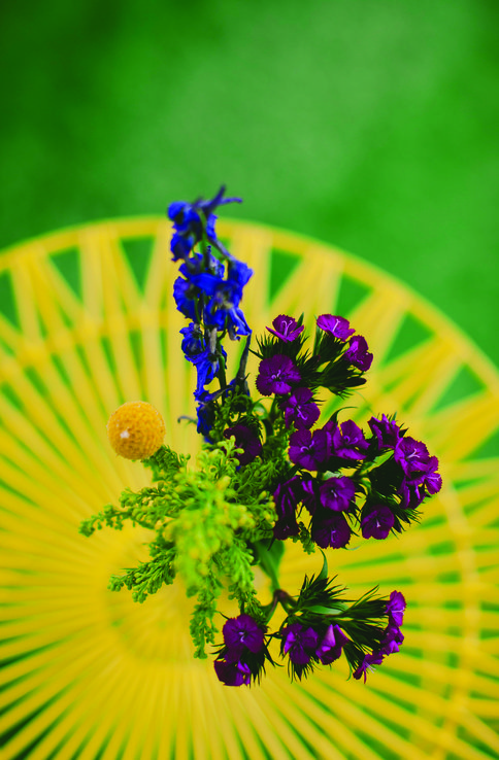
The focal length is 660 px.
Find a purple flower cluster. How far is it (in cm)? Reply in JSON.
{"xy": [360, 482], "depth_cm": 35.5}
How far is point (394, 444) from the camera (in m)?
0.352
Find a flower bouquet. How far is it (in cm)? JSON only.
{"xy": [266, 476], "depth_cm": 37.1}
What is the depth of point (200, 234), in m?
0.320
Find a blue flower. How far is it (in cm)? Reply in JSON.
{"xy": [195, 222], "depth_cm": 31.5}
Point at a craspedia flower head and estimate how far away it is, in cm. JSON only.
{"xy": [136, 429], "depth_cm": 36.7}
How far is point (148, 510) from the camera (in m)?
0.350
